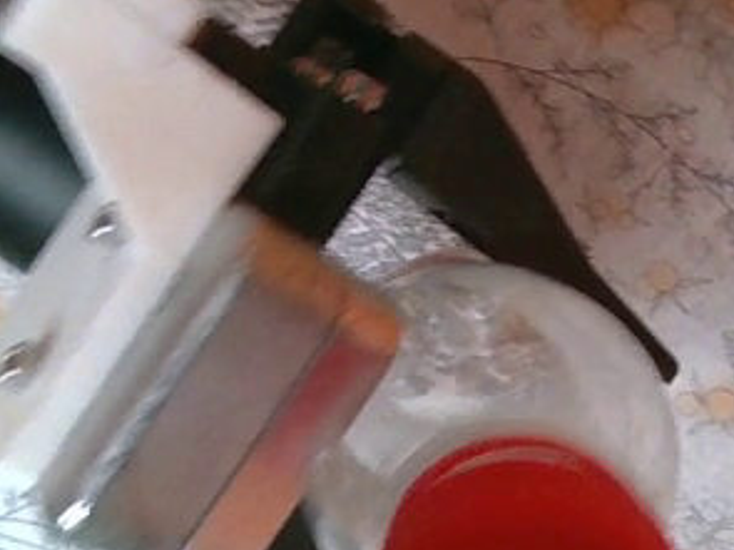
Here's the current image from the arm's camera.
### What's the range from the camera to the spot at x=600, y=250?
32.1 centimetres.

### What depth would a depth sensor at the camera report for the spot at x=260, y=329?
10.3 centimetres.

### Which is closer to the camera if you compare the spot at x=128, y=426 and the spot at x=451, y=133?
The spot at x=128, y=426.

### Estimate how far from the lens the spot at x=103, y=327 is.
10.7 centimetres.

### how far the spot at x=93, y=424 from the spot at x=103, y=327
1.0 centimetres.

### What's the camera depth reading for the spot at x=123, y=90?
10.1 centimetres.

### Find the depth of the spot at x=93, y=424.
10.6 centimetres.

